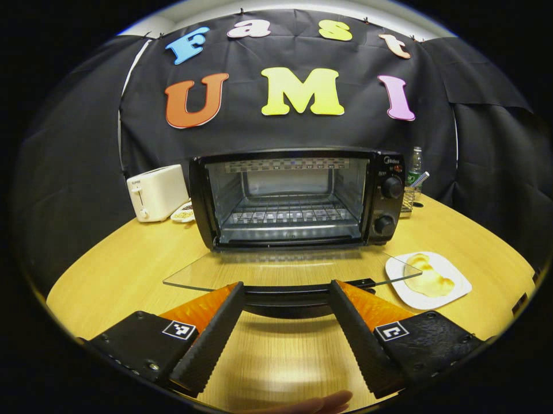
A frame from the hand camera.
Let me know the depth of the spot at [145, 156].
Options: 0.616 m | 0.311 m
0.616 m

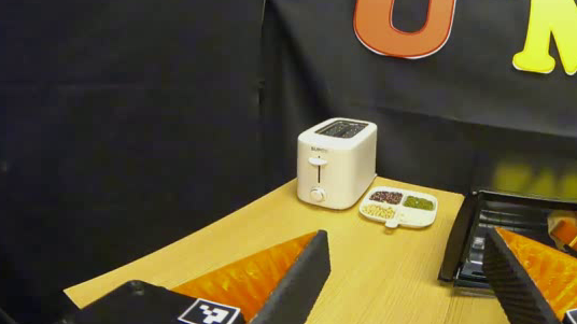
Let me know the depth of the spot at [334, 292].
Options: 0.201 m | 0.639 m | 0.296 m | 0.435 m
0.435 m

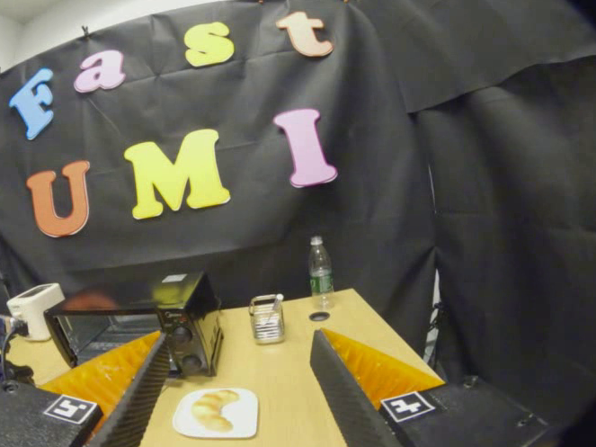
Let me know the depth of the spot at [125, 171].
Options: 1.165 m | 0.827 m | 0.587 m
0.827 m

